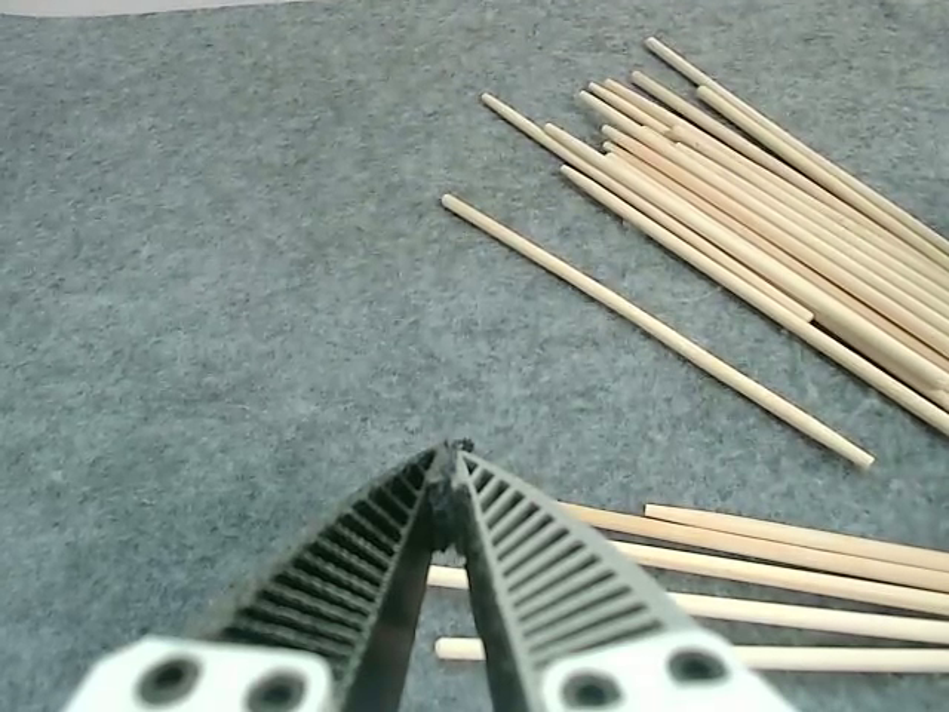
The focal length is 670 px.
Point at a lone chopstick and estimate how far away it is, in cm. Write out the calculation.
Position in the image: (653, 331)
Edge pixels: (443, 196), (870, 464)
Size in the image = √((870 − 443)² + (464 − 196)²) = 504 px
Real size ≈ 19.5 cm
Distance from the camera = focal length × real size ÷ size in the image = 670 × 19.5 ÷ 504 = 25.9 cm
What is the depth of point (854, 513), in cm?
20.4
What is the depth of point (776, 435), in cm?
22.2
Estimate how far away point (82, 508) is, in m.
0.232
